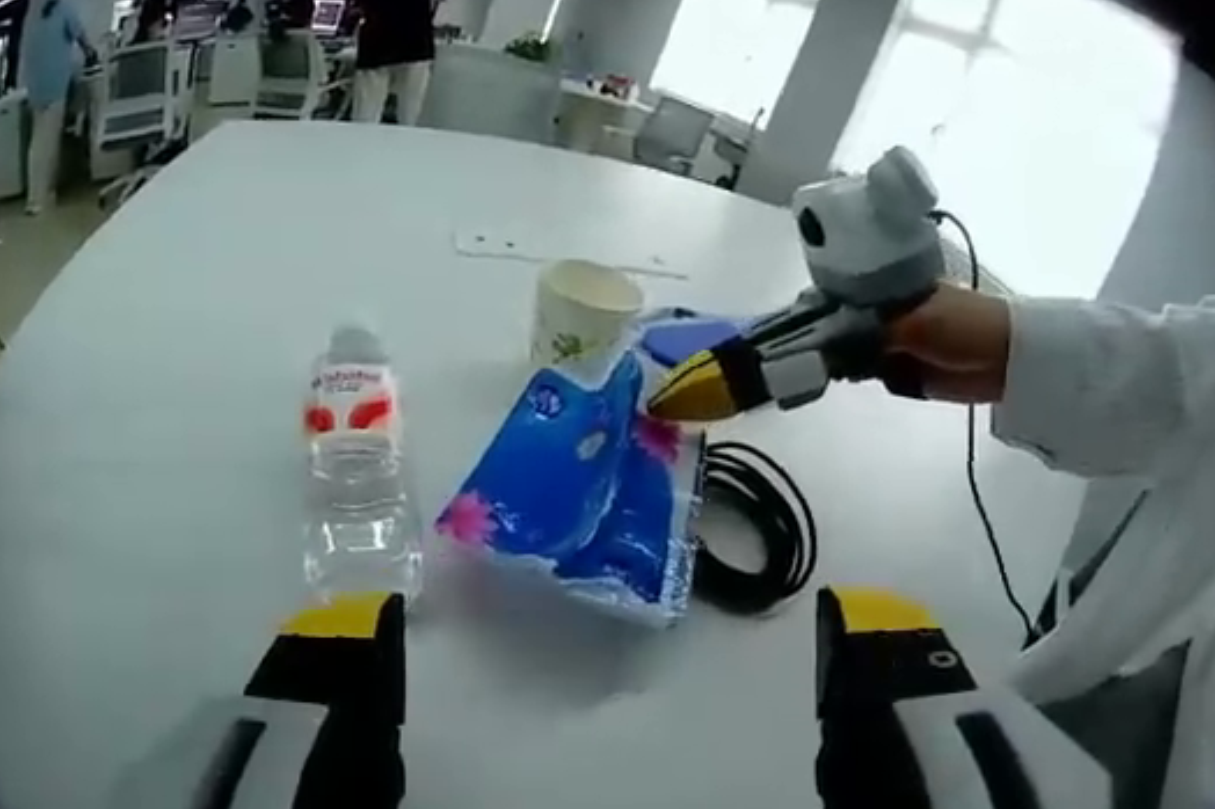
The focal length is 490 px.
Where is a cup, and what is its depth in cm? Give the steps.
Location: (578, 330)
Opposite edges: (534, 312), (636, 312)
Span in the image = 636 - 534 = 102 px
Actual span: about 6.5 cm
Distance from the camera = focal length * actual span / span in the image = 490 * 6.5 / 102 = 31.2 cm
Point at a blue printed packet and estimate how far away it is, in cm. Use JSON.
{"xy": [578, 497], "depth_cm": 20.8}
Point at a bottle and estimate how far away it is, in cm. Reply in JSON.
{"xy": [360, 548], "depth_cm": 17.4}
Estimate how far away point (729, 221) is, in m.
0.949
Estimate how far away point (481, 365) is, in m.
0.342
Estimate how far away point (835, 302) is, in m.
0.252
